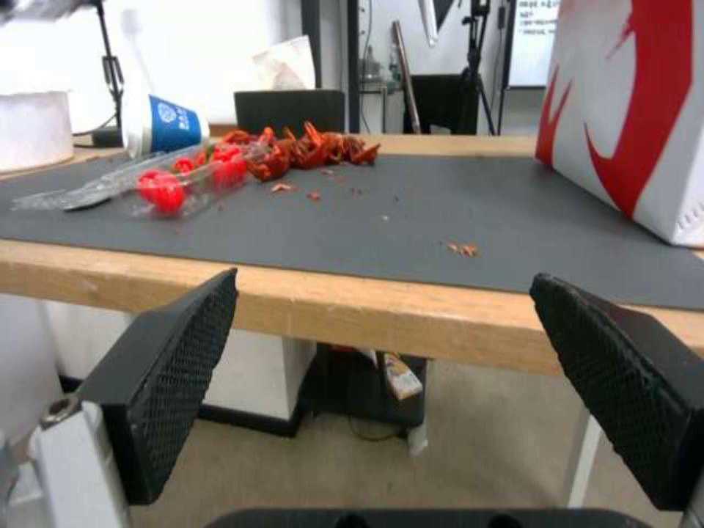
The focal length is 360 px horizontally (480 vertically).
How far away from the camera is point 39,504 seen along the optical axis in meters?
0.057

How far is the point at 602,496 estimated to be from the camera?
96.4 cm

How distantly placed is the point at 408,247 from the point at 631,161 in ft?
0.642

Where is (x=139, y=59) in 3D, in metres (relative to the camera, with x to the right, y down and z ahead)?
(-0.558, -0.408, 0.925)

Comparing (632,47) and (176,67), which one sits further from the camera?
(176,67)

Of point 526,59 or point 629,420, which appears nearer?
point 629,420

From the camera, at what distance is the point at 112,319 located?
1.269m

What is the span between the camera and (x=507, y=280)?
0.223 m

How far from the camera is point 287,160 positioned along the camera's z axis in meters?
0.487

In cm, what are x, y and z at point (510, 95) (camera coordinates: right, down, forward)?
(107.8, -87.7, 242.3)

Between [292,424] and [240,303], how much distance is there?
1.030 meters

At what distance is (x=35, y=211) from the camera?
1.221 ft

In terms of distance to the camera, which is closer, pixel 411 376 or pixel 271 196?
pixel 271 196

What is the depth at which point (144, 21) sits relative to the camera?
894mm

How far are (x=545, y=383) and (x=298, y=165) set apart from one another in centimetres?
124.3

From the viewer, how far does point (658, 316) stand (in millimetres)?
187

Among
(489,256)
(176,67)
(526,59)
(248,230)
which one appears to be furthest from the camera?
(526,59)

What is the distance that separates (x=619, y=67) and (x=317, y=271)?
0.291 m

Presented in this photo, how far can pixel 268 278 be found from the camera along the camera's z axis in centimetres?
23.9

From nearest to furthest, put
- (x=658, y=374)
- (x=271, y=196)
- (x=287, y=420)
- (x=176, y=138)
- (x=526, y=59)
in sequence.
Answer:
1. (x=658, y=374)
2. (x=271, y=196)
3. (x=176, y=138)
4. (x=287, y=420)
5. (x=526, y=59)

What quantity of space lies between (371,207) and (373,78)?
1.604m

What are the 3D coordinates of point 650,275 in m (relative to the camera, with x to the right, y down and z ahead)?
(0.186, 0.004, 0.221)

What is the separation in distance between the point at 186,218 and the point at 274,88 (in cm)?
51.3
